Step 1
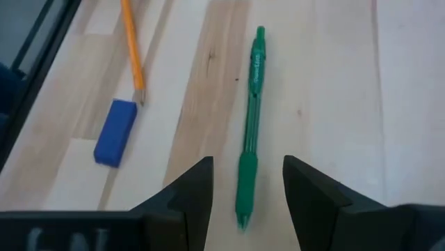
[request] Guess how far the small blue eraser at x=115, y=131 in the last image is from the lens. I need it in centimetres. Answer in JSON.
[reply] {"answer_cm": 16.3}
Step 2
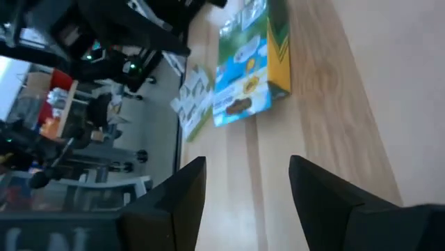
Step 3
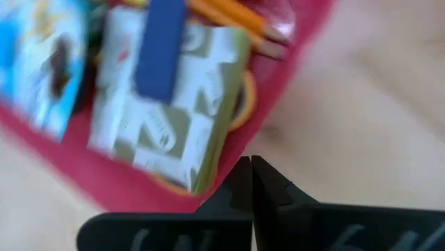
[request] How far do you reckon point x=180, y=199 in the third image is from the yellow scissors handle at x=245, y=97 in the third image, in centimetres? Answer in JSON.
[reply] {"answer_cm": 7.5}
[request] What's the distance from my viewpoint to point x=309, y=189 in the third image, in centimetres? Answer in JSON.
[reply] {"answer_cm": 12.0}
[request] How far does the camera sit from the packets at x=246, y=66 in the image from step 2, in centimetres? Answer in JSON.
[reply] {"answer_cm": 18.8}
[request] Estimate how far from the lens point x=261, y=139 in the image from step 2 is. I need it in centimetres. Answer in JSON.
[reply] {"answer_cm": 19.3}
